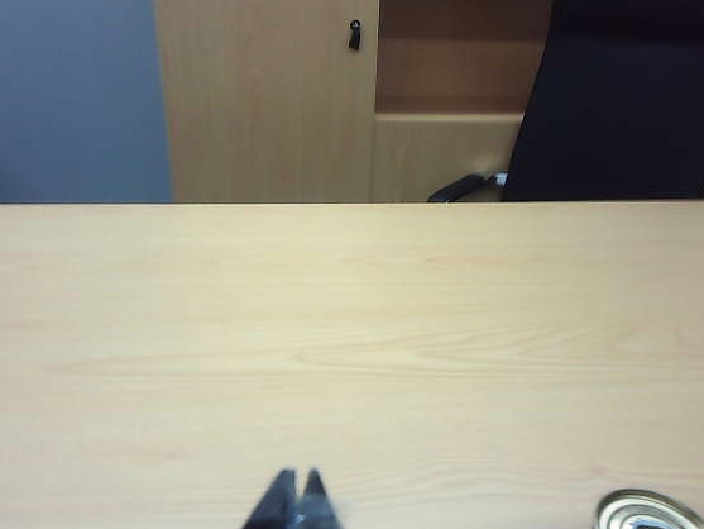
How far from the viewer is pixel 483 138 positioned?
60.59 inches

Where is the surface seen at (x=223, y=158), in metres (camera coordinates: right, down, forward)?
(-0.329, -0.270, 1.469)

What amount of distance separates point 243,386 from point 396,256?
31.5 centimetres

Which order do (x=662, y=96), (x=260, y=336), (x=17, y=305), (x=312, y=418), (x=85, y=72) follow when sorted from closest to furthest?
1. (x=312, y=418)
2. (x=260, y=336)
3. (x=17, y=305)
4. (x=662, y=96)
5. (x=85, y=72)

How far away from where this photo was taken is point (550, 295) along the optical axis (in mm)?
635

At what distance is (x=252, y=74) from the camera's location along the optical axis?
4.554 ft

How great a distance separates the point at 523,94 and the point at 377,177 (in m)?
0.71

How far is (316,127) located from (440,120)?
326 mm

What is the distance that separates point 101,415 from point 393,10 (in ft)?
5.29

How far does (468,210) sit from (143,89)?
4.267 feet

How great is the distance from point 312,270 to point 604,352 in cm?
32.7

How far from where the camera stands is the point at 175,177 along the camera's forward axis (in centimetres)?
147.5

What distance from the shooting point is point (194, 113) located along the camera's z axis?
1.41 m

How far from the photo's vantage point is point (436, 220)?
2.799 ft

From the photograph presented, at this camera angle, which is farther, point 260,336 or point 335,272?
point 335,272

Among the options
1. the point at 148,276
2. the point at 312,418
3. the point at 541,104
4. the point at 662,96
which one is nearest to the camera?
the point at 312,418

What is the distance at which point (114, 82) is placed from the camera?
5.811ft

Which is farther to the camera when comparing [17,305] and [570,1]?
[570,1]

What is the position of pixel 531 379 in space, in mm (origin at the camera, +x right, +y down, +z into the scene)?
(154, 98, 492)

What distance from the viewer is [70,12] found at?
167.5 centimetres

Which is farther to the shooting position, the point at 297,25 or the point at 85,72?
the point at 85,72

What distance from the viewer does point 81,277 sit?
2.141ft

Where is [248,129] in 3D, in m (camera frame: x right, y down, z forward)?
(-0.261, -0.339, 1.444)
